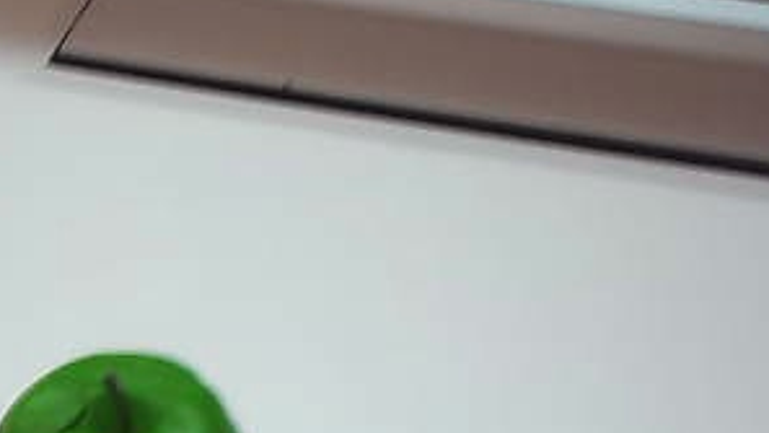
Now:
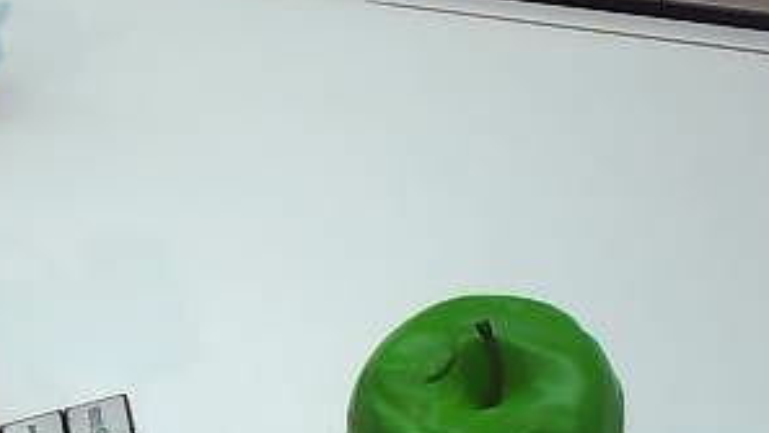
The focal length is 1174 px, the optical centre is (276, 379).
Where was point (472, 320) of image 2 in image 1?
[99, 375]
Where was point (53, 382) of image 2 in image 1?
out of view
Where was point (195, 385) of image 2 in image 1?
out of view
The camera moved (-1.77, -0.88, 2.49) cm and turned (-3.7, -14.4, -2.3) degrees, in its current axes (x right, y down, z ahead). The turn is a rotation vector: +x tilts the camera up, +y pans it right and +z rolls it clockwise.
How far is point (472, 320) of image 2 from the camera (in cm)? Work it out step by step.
Same point in image 1: (99, 375)
Lens distortion: small
Without the rotation = (99, 375) rotated by (3.7, 14.4, 2.3) degrees = (398, 298)
Parallax in x = 398 - 472 = -74 px
Pixels from centre = 398 - 276 = 122 px
Depth = (focal length * move right - pixels from centre * move ahead) / parallax = (1174 * (-1.77) - 122 * 2.49) / (-74) = (-2077.98 - 303.78) / (-74) = -2381.76 / (-74) = 32.2 cm
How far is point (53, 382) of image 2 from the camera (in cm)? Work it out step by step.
Same point in image 1: out of view, so can't triangulate
Depth by eye: about 43.0 cm
